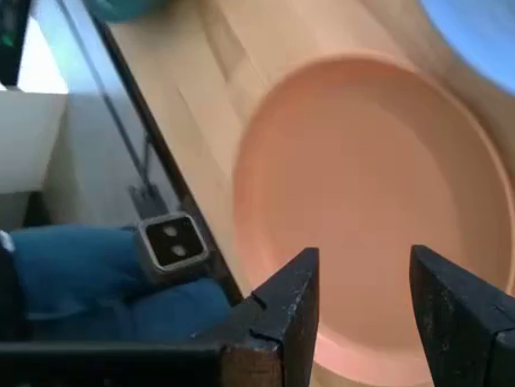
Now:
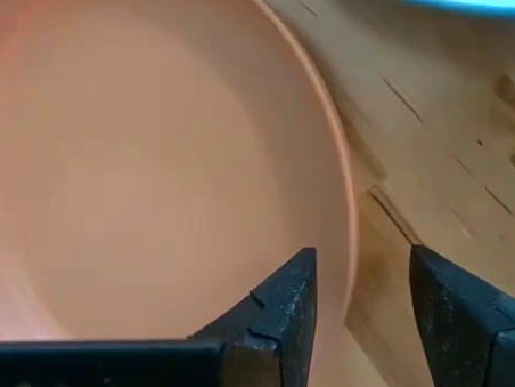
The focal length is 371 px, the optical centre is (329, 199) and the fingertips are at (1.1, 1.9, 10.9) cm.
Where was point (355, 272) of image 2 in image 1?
[512, 280]
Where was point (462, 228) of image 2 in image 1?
out of view
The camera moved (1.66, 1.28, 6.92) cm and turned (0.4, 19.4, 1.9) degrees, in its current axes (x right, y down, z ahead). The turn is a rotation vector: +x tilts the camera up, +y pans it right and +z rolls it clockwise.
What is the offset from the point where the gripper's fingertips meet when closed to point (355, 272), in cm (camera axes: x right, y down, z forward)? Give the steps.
In image 1: (512, 280)
Lens distortion: small, but there's too little parallax to triangulate reliably
Depth by eye ≈ 12.8 cm
Right of the camera = (x − centre x) × depth ÷ focal length = (355 − 329) × 12.8 ÷ 371 = 0.9 cm
Down from the camera = (y − centre y) × depth ÷ focal length = (272 − 199) × 12.8 ÷ 371 = 2.5 cm
From the fingertips = (right, down, depth) − fingertips = (0.9, 2.5, 12.8) − (1.1, 1.9, 10.9) = (-0.2, 0.6, 1.9) cm
Would the fingertips close on that exact spot? no
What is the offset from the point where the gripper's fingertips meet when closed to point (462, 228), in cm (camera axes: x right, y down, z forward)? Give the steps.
In image 1: out of view, so can't triangulate
Depth by eye ≈ 11.5 cm
Right of the camera = (x − centre x) × depth ÷ focal length = (462 − 329) × 11.5 ÷ 371 = 4.1 cm
Down from the camera = (y − centre y) × depth ÷ focal length = (228 − 199) × 11.5 ÷ 371 = 0.9 cm
From the fingertips = (right, down, depth) − fingertips = (4.1, 0.9, 11.5) − (1.1, 1.9, 10.9) = (3.0, -1.0, 0.6) cm
Would the fingertips close on that exact spot? maybe
